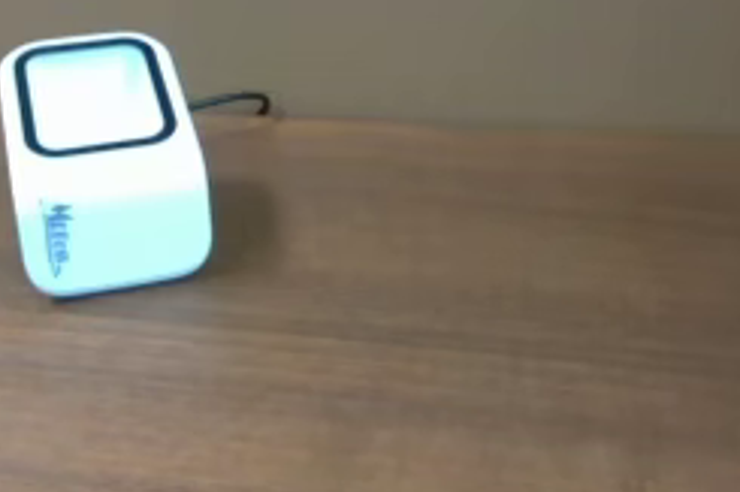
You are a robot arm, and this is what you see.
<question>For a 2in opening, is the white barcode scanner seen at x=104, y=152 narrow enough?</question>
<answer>no</answer>
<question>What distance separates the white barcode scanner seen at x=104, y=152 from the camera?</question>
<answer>45.6cm</answer>
